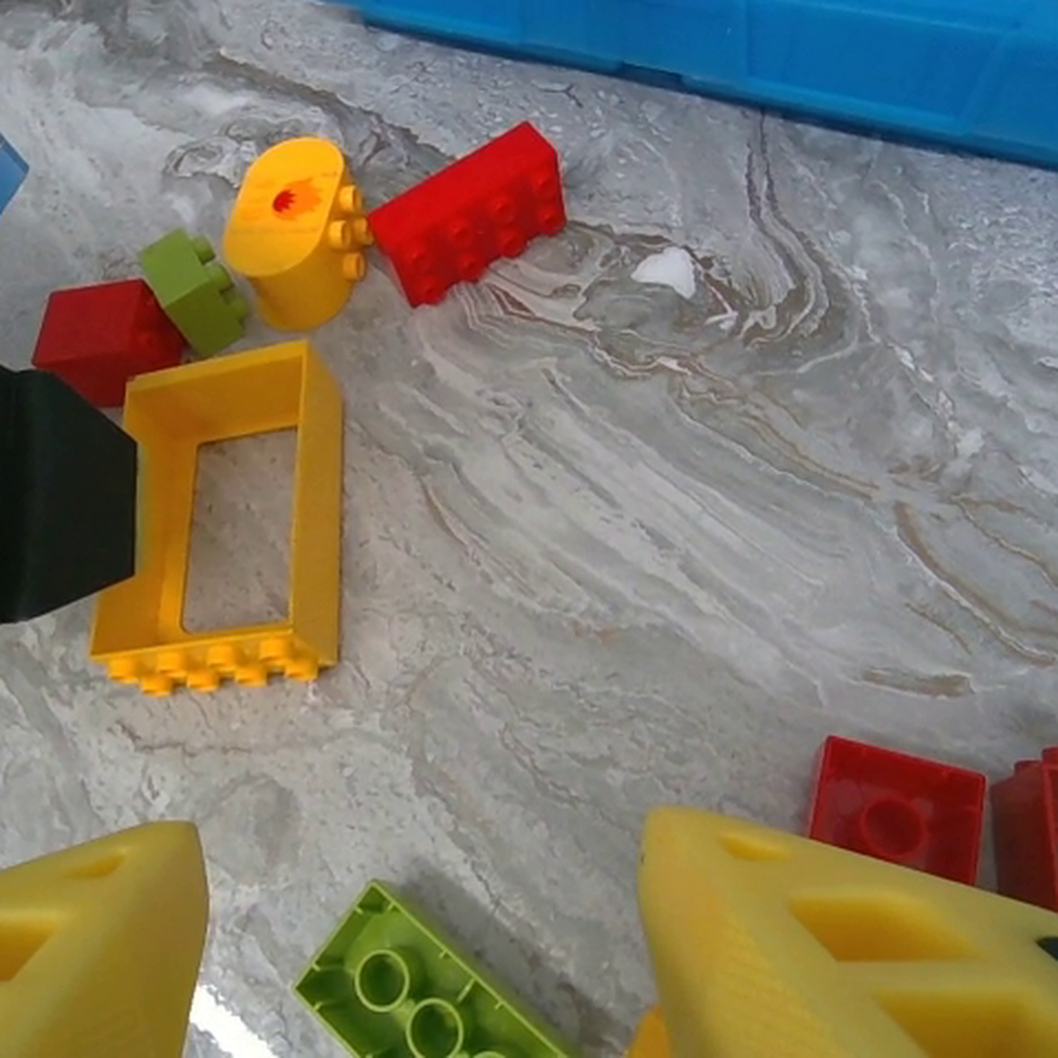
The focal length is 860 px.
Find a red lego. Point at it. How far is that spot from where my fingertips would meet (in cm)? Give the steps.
Where the fingertips would meet: pixel (420, 855), depth ≈ 9.3 cm
Red lego: pixel (474, 214), depth ≈ 28.1 cm
Ahead = object depth − fingertip depth = 28.1 − 9.3 = 18.8 cm
Right of the fingertips ≈ 2.0 cm
Down from the fingertips ≈ -13.8 cm
Distance = √(ahead² + right² + down²) = √(18.8² + 2.0² + (-13.8)²) = 23.4 cm
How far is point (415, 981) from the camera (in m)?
0.20
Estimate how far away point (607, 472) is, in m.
0.26
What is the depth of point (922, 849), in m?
0.18
